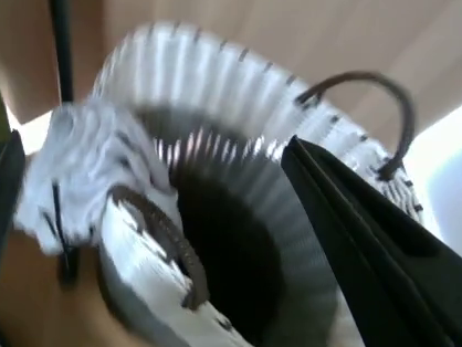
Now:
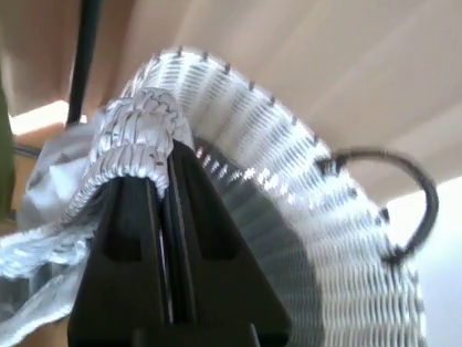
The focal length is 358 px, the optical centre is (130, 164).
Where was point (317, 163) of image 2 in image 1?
[297, 99]
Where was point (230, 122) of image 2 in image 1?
[213, 87]
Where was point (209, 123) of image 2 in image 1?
[195, 94]
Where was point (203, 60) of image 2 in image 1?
[174, 35]
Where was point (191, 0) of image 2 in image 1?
out of view
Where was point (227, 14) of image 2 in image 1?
out of view
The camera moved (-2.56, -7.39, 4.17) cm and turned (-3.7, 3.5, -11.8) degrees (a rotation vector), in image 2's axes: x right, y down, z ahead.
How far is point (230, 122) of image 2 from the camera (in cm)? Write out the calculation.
Same point in image 1: (213, 87)
Lens distortion: small
Without the rotation = (213, 87) rotated by (3.7, -3.5, 11.8) degrees = (208, 80)
Shift in y = 80 − 122 = -42 px
Pixels from centre = 80 − 164 = -84 px
Depth = (focal length × move down − pixels from centre × move ahead) / shift = (358 × (-7.39) − (-84) × 4.17) / (-42) = (-2645.62 − (-350.28)) / (-42) = -2295.34 / (-42) = 54.7 cm
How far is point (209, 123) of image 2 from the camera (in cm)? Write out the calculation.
Same point in image 1: (195, 94)
Lens distortion: small
Without the rotation = (195, 94) rotated by (3.7, -3.5, 11.8) degrees = (189, 83)
Shift in y = 83 − 123 = -40 px
Pixels from centre = 83 − 164 = -81 px
Depth = (focal length × move down − pixels from centre × move ahead) / shift = (358 × (-7.39) − (-81) × 4.17) / (-40) = (-2645.62 − (-337.77)) / (-40) = -2307.85 / (-40) = 57.7 cm
